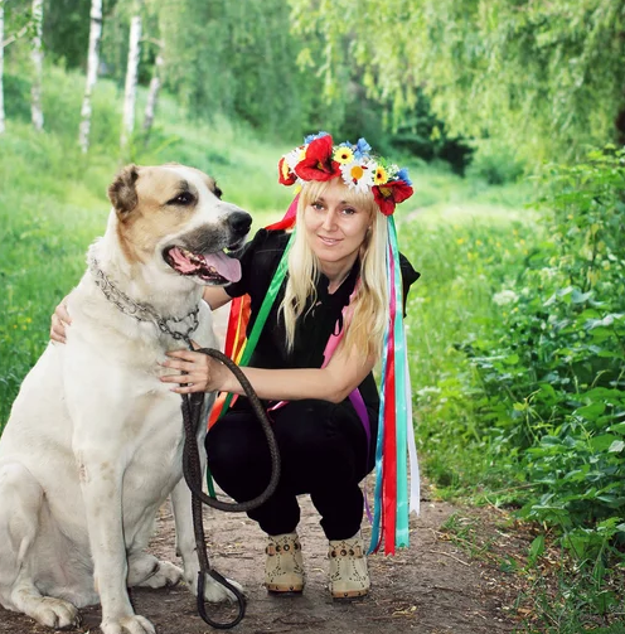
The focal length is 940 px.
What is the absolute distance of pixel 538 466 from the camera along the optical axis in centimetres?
402

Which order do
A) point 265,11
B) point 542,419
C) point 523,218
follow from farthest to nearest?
point 265,11 → point 523,218 → point 542,419

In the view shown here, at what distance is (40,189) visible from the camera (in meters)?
14.4

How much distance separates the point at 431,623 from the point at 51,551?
1316mm

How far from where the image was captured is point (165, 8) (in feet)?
60.1

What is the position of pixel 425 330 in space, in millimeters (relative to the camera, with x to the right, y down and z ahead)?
(873, 107, 7256)

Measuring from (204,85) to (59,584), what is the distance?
17.4 meters

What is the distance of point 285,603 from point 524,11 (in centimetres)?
692

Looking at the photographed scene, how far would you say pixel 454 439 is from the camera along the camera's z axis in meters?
5.23

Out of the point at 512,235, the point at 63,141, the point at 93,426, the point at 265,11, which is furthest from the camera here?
the point at 265,11

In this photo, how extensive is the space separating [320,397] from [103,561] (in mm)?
893

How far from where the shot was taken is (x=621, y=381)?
15.2 feet

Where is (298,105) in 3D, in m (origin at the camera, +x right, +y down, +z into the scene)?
(-0.36, -5.19, 22.86)

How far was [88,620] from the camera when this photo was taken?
125 inches

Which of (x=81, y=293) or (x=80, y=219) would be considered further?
(x=80, y=219)

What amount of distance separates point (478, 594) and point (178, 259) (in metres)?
1.65

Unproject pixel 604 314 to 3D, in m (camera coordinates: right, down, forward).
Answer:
(1.55, -0.01, 4.97)

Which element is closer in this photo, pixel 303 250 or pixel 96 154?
pixel 303 250

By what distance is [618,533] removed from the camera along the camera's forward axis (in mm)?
3703

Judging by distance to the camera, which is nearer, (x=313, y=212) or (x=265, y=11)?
(x=313, y=212)

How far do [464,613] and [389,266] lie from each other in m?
1.24

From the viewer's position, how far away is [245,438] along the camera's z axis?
3.34m

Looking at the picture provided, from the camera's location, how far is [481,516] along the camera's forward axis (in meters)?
4.27
